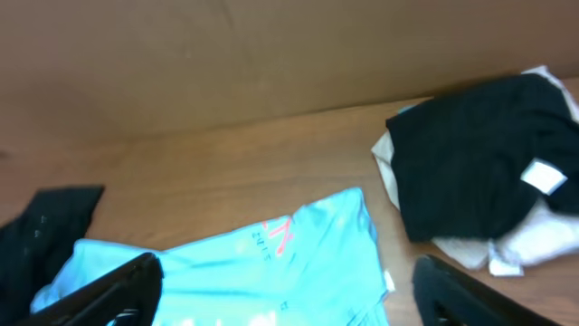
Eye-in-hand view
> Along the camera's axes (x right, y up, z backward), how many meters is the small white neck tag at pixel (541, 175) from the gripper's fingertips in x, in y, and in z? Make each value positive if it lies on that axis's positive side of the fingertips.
(0.280, 0.020, -0.225)
